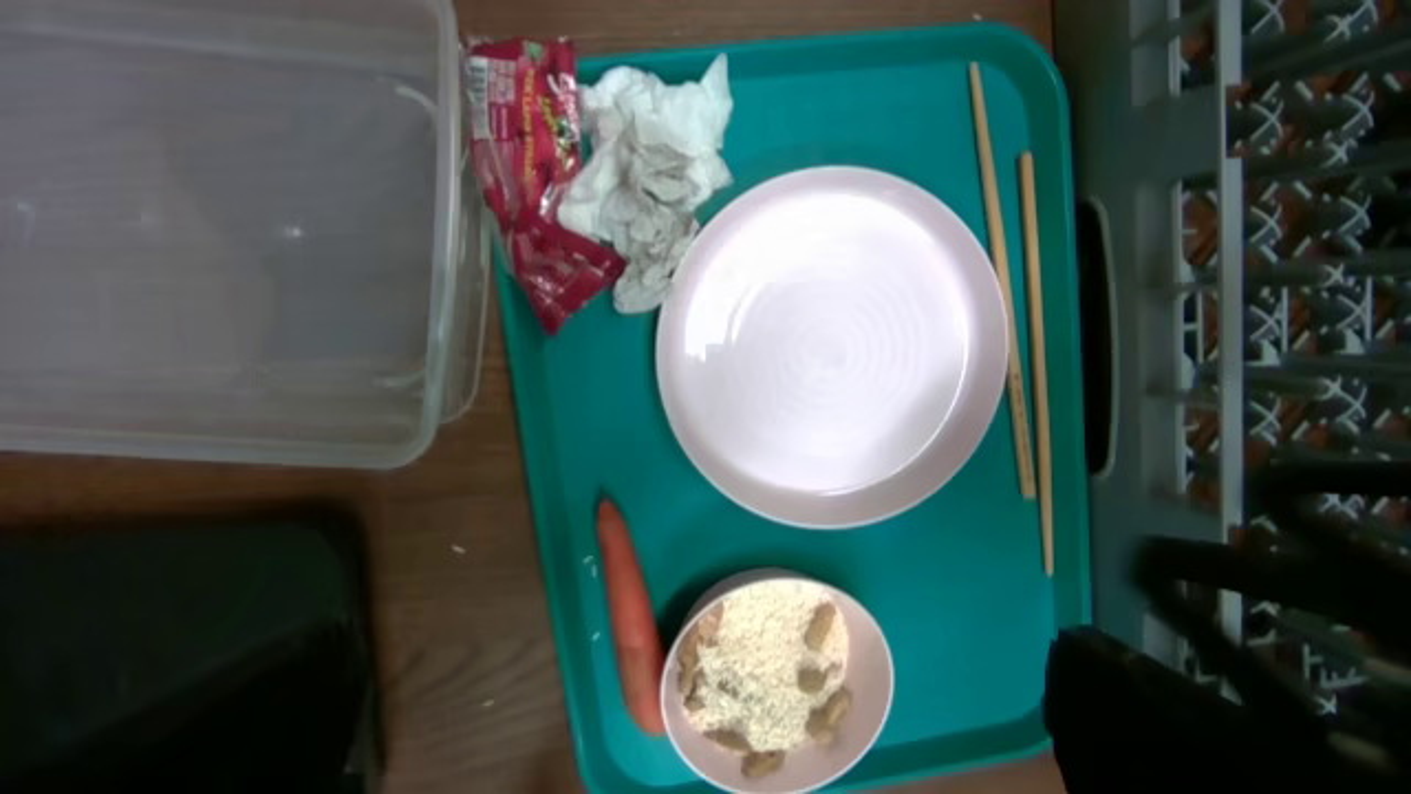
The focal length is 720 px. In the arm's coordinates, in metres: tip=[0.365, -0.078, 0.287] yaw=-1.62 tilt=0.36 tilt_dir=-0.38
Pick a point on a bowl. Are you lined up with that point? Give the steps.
Bowl: at (865, 673)
Spot straight below the gripper: (637, 400)
Offset right in the image ≈ 0.123 m
Offset up in the image ≈ -0.146 m
Image right, in the arm's axes = (cos(yaw), sin(yaw)) = (cos(-1.62), sin(-1.62)) = (-0.049, -0.999)
Image up, in the arm's axes = (-sin(yaw), cos(yaw)) = (0.999, -0.049)
Move = offset right × image right + offset up × image up = 0.123 × (-0.049, -0.999) + (-0.146) × (0.999, -0.049) = (-0.152, -0.116) m
New position = tip + move = (0.365, -0.078) + (-0.152, -0.116) = (0.213, -0.194) m
Length of the move = √((-0.152)² + (-0.116)²) = 0.191 m
Lined up (within 0.02 m)? 0.191 ≥ 0.02, so no
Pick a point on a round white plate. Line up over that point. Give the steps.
Round white plate: at (834, 331)
Spot straight below the gripper: (637, 400)
Offset right in the image ≈ 0.105 m
Offset up in the image ≈ 0.038 m
Image right, in the arm's axes = (cos(yaw), sin(yaw)) = (cos(-1.62), sin(-1.62)) = (-0.049, -0.999)
Image up, in the arm's axes = (-sin(yaw), cos(yaw)) = (0.999, -0.049)
Move = offset right × image right + offset up × image up = 0.105 × (-0.049, -0.999) + 0.038 × (0.999, -0.049) = (0.033, -0.107) m
New position = tip + move = (0.365, -0.078) + (0.033, -0.107) = (0.398, -0.185) m
Length of the move = √(0.033² + (-0.107)²) = 0.112 m
Lined up already (within 0.02 m)? 0.112 ≥ 0.02, so no
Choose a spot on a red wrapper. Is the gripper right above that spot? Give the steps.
Red wrapper: at (521, 73)
Spot straight below the gripper: (637, 400)
Offset right in the image ≈ -0.054 m
Offset up in the image ≈ 0.153 m
Image right, in the arm's axes = (cos(yaw), sin(yaw)) = (cos(-1.62), sin(-1.62)) = (-0.049, -0.999)
Image up, in the arm's axes = (-sin(yaw), cos(yaw)) = (0.999, -0.049)
Move = offset right × image right + offset up × image up = -0.054 × (-0.049, -0.999) + 0.153 × (0.999, -0.049) = (0.155, 0.046) m
New position = tip + move = (0.365, -0.078) + (0.155, 0.046) = (0.520, -0.032) m
Length of the move = √(0.155² + 0.046²) = 0.162 m
Lined up (within 0.02 m)? 0.162 ≥ 0.02, so no
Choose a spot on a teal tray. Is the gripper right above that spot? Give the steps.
Teal tray: at (849, 100)
Spot straight below the gripper: (637, 400)
Offset right in the image ≈ 0.110 m
Offset up in the image ≈ 0.159 m
Image right, in the arm's axes = (cos(yaw), sin(yaw)) = (cos(-1.62), sin(-1.62)) = (-0.049, -0.999)
Image up, in the arm's axes = (-sin(yaw), cos(yaw)) = (0.999, -0.049)
Move = offset right × image right + offset up × image up = 0.110 × (-0.049, -0.999) + 0.159 × (0.999, -0.049) = (0.153, -0.118) m
New position = tip + move = (0.365, -0.078) + (0.153, -0.118) = (0.518, -0.196) m
Length of the move = √(0.153² + (-0.118)²) = 0.193 m
Lined up (within 0.02 m)? 0.193 ≥ 0.02, so no
